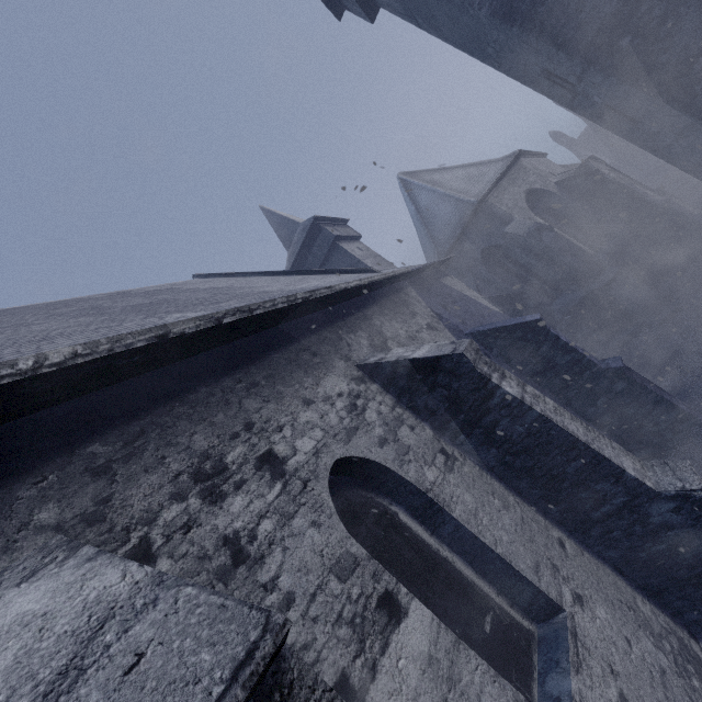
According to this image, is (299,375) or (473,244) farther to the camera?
(473,244)

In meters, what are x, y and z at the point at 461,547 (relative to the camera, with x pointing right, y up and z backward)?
(1.20, -2.15, -3.83)

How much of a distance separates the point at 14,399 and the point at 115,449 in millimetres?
692

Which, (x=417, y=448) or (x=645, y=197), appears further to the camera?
(x=645, y=197)

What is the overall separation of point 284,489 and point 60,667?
1869 mm

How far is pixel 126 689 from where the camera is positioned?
3.64 ft

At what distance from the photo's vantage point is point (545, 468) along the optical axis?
14.3ft

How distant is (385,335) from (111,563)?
204 inches

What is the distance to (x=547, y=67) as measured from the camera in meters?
8.31

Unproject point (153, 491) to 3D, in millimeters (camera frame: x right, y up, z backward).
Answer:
(-1431, -1019, -2537)

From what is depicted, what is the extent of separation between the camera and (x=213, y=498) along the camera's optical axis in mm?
2705

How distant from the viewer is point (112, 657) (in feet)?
4.03

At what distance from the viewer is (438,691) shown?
243 centimetres

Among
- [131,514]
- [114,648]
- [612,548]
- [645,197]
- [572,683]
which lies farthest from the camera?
[645,197]

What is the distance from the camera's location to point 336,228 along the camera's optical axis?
69.4ft

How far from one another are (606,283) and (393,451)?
38.3 ft

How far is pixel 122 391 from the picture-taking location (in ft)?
9.95

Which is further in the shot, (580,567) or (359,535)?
(580,567)

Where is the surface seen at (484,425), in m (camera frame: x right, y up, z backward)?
(1.72, -0.95, -4.53)

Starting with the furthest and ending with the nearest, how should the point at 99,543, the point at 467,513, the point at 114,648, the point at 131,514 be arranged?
the point at 467,513 → the point at 131,514 → the point at 99,543 → the point at 114,648

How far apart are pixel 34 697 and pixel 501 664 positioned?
3591mm

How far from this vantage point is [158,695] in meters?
1.07

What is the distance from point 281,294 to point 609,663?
21.1 feet
